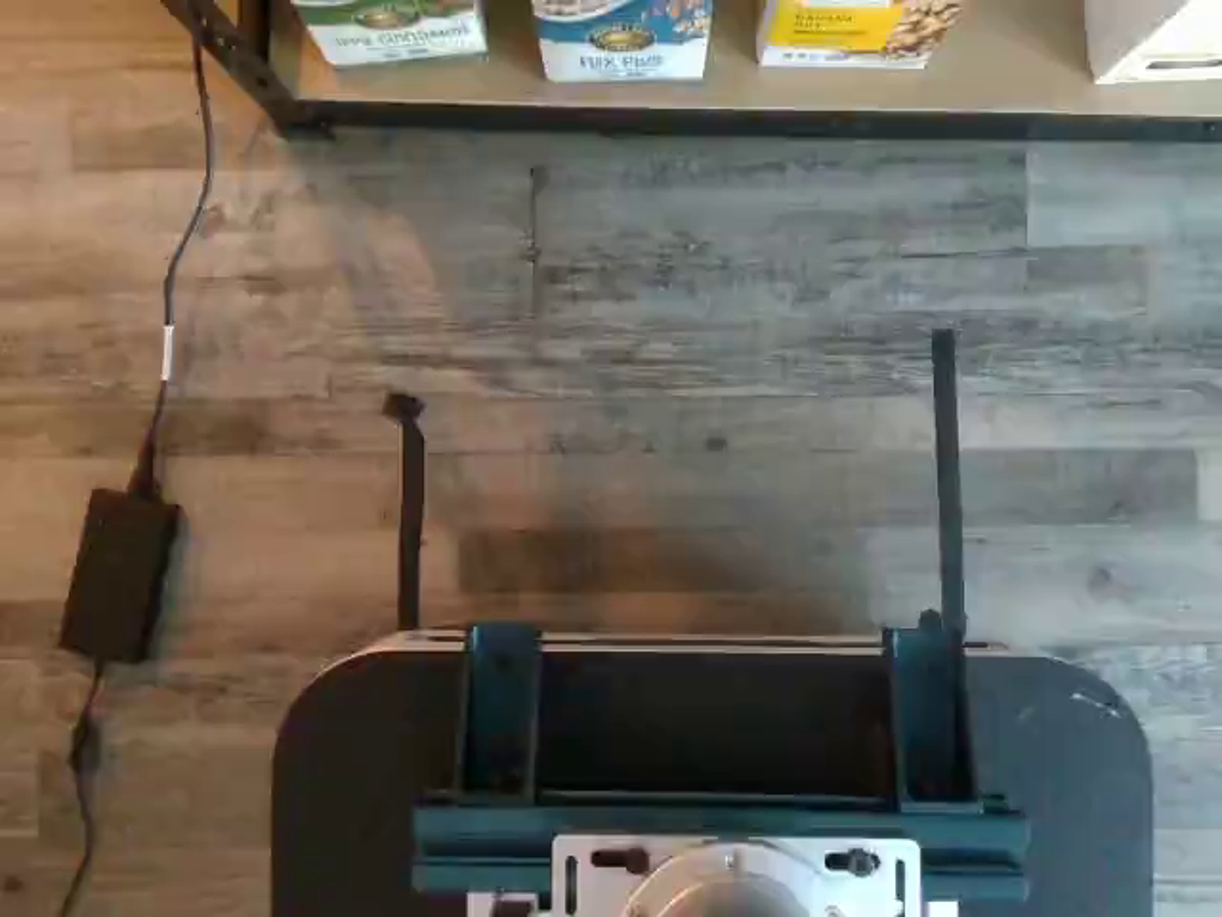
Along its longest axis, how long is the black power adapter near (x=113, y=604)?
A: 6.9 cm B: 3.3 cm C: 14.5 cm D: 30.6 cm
C
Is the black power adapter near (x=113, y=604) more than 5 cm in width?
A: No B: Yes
B
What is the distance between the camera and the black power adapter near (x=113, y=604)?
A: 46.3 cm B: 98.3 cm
B
